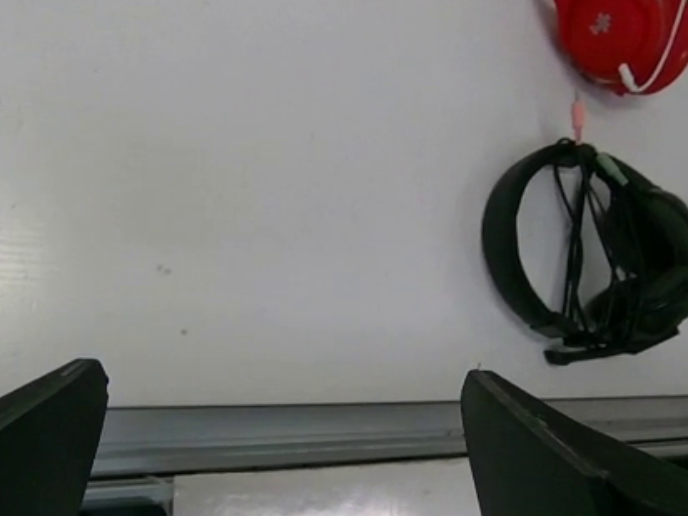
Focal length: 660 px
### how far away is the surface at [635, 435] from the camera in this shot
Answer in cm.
59.4 cm

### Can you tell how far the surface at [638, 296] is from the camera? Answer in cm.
52.3 cm

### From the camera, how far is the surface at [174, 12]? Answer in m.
0.425 m

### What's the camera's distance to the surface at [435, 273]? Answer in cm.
50.3 cm

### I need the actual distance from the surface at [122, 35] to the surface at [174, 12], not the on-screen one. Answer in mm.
39 mm

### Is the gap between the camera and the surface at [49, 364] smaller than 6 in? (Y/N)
N

